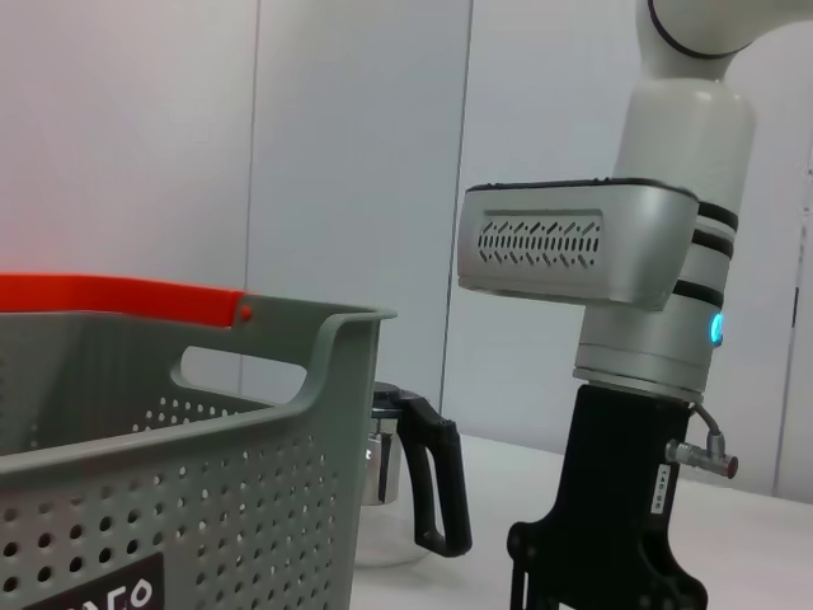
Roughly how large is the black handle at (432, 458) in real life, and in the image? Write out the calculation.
True size ≈ 10.7 cm
Edge pixels: (423, 399), (448, 556)
Size in pixels = √((448 - 423)² + (556 - 399)²) = 159 px
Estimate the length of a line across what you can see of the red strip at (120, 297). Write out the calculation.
True size ≈ 2.2 cm
Edge pixels: (120, 313), (122, 279)
Size in pixels = √((122 - 120)² + (313 - 279)²) = 34 px
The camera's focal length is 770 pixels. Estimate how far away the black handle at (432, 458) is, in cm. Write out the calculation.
Distance from the camera = focal length × true size / size in pixels = 770 × 10.7 / 159 = 51.8 cm
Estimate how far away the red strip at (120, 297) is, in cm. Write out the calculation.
Distance from the camera = focal length × true size / size in pixels = 770 × 2.2 / 34 = 49.8 cm
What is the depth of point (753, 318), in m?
0.82
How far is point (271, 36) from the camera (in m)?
0.65
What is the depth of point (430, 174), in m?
0.90
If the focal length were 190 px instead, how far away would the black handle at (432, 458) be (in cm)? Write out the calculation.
Distance from the camera = focal length × true size / size in pixels = 190 × 10.7 / 159 = 12.8 cm
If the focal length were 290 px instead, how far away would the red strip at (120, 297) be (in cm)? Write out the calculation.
Distance from the camera = focal length × true size / size in pixels = 290 × 2.2 / 34 = 18.8 cm
